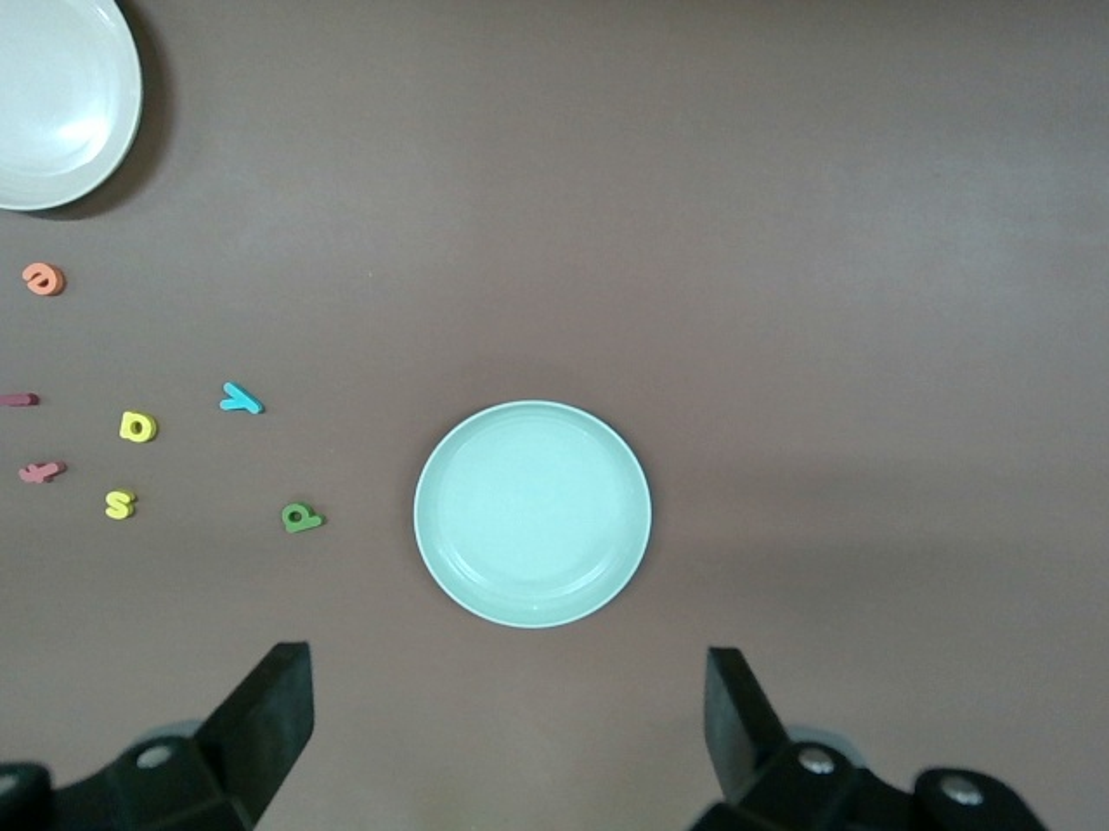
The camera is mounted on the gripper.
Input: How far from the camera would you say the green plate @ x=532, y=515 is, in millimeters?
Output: approximately 583 mm
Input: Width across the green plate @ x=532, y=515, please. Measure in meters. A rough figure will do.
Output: approximately 0.20 m
